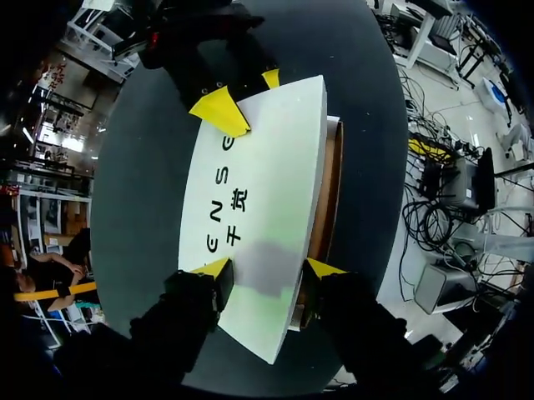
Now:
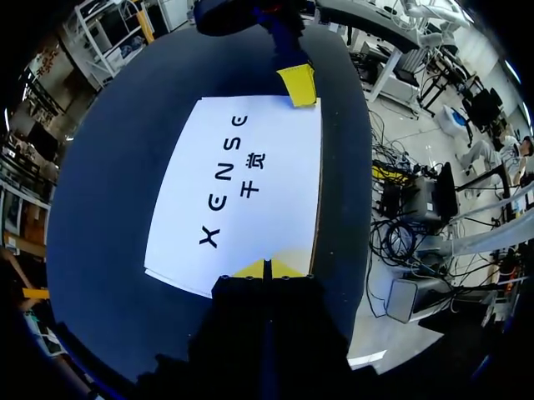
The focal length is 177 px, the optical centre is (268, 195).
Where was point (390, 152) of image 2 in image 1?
[431, 125]
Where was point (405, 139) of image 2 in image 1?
[446, 111]
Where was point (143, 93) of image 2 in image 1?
[155, 100]
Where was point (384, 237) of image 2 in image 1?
[421, 219]
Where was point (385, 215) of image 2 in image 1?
[425, 195]
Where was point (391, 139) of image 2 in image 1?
[432, 110]
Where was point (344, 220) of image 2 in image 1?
[362, 247]
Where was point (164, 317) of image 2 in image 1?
hidden
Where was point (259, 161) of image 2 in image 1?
moved
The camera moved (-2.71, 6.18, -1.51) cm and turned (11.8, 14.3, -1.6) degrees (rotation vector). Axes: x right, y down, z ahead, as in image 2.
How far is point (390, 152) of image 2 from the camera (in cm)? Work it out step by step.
In image 1: (431, 125)
Lens distortion: too large to triangulate
Depth by eye ≈ 105.3 cm
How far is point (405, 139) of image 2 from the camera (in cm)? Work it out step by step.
In image 1: (446, 111)
Lens distortion: too large to triangulate
Depth by eye ≈ 111.8 cm
